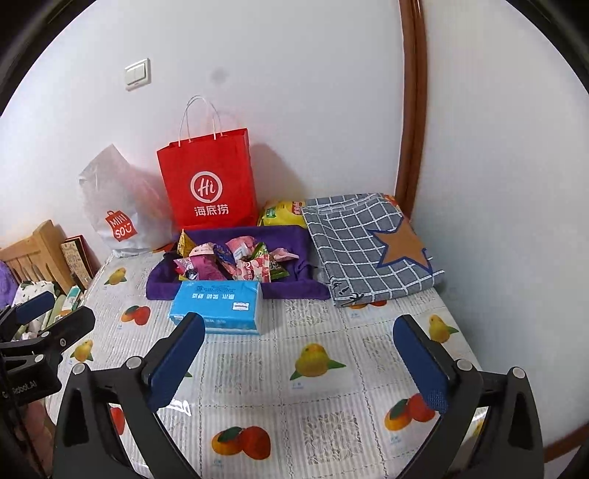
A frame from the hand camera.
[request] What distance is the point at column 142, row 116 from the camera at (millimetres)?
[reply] Roughly 455 millimetres.
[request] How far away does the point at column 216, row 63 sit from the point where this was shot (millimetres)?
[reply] Roughly 417 millimetres.
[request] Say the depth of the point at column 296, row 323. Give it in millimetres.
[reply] Roughly 388 millimetres.
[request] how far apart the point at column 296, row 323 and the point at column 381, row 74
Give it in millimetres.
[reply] Roughly 687 millimetres.
